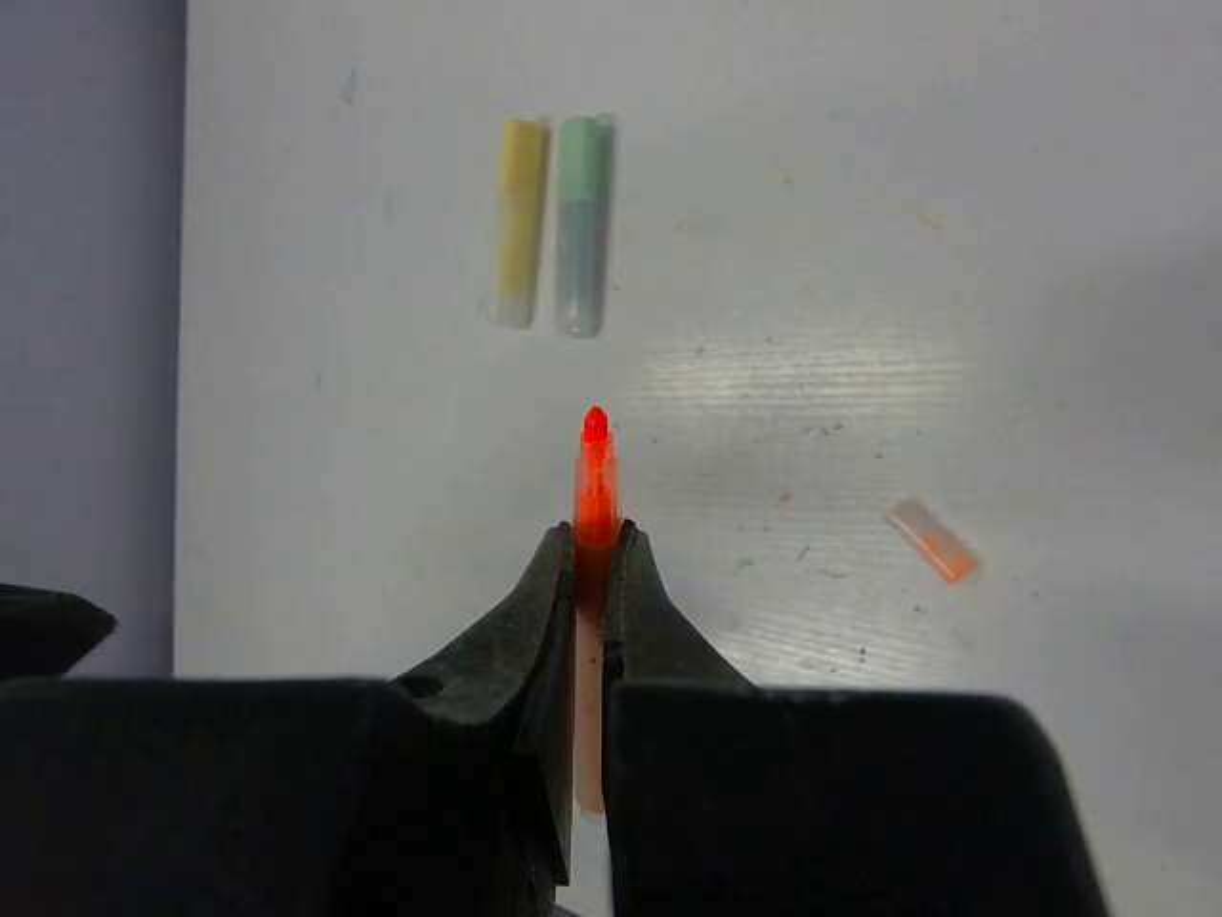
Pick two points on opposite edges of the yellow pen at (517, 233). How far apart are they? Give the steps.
Physical span ≈ 11.6 cm
Edges: (509, 325), (528, 123)
Apparent span = √((528 − 509)² + (325 − 123)²) = 203 px
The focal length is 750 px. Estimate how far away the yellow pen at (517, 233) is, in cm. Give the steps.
Distance from the camera = focal length × physical span ÷ apparent span = 750 × 11.6 ÷ 203 = 42.9 cm
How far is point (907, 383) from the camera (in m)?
0.327
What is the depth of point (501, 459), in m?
0.462
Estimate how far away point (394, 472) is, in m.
0.519
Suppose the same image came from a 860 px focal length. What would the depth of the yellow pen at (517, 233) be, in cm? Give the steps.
Distance from the camera = focal length × physical span ÷ apparent span = 860 × 11.6 ÷ 203 = 49.1 cm
